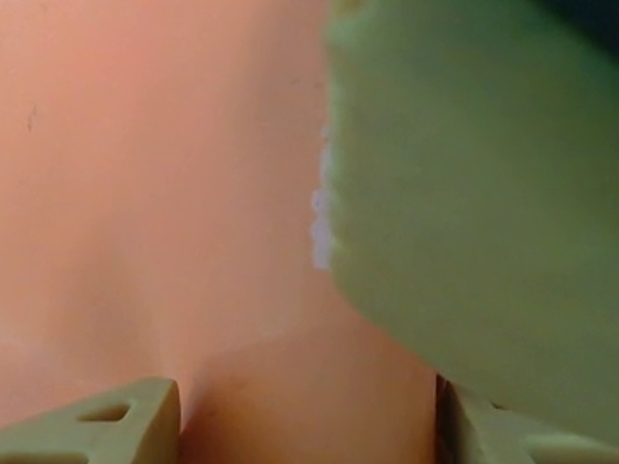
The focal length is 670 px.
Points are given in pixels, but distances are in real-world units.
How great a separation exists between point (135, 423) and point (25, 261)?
0.151 ft

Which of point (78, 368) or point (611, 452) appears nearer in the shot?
point (611, 452)

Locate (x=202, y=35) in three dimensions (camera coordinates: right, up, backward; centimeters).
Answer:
(-1.6, 2.9, -9.7)

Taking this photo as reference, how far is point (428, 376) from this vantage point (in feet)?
0.261

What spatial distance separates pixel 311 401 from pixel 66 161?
5.7cm

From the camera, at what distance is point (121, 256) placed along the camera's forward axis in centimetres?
10.2

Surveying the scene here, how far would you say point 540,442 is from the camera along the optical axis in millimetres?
74

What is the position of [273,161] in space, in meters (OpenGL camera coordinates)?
(-0.005, 0.010, -0.090)

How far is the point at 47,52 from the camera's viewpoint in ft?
0.373

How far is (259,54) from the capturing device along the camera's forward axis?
92 millimetres

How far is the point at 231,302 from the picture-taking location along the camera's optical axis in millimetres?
91

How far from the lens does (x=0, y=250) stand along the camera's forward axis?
114mm

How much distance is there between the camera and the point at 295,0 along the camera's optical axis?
0.090m

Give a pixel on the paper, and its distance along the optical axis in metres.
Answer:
[64, 144], 0.110 metres

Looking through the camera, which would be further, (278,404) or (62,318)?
(62,318)

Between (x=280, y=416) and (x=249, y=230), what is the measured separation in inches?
0.94

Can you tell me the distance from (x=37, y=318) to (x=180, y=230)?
0.104 feet
